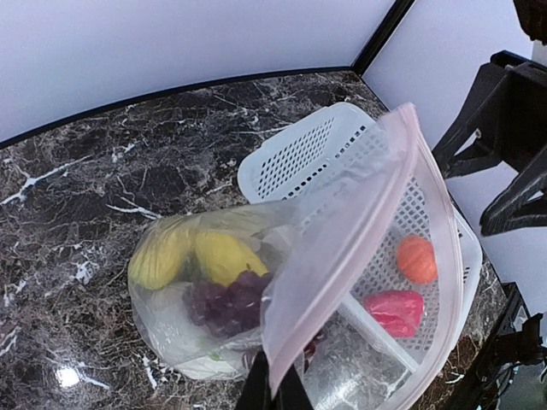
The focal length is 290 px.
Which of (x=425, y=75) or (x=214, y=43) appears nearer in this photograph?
(x=214, y=43)

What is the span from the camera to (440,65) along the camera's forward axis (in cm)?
56.2

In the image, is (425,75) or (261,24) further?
(425,75)

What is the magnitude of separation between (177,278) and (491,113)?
28.2 centimetres

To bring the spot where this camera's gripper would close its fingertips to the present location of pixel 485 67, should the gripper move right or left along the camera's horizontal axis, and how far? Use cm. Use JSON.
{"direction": "right", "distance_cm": 12.7}

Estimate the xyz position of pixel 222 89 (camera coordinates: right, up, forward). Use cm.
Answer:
(-8.1, 21.7, 51.1)

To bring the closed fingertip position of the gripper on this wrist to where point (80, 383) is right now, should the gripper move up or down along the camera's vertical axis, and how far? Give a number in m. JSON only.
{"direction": "down", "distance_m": 0.148}

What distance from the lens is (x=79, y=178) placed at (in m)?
0.353

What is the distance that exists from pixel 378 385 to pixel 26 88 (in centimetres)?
67.5

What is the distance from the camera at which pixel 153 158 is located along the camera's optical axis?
40.4 cm

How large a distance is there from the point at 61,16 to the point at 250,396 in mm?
444

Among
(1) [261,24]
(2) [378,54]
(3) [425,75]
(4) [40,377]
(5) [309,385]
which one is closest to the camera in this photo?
(4) [40,377]

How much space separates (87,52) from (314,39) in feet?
1.515

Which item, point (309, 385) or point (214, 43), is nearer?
point (309, 385)

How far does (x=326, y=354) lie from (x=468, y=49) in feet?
2.231

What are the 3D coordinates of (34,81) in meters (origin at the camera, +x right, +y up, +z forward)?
(-0.342, 0.184, 0.311)

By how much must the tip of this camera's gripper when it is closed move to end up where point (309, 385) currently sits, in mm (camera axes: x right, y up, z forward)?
(53, -175, 232)

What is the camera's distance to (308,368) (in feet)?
1.096

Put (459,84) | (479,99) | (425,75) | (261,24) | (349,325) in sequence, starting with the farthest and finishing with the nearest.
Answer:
1. (425,75)
2. (459,84)
3. (261,24)
4. (349,325)
5. (479,99)

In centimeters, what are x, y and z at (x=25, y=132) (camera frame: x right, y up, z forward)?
(-38.8, 11.8, 35.1)

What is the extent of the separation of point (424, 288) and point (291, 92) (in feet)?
1.444

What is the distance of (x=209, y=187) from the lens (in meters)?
0.411

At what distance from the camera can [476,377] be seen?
392 millimetres

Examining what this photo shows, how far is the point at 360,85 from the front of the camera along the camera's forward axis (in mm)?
670

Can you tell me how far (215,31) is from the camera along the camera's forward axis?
435 millimetres

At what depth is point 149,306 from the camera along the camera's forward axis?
263 millimetres

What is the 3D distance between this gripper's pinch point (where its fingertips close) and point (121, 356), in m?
0.275
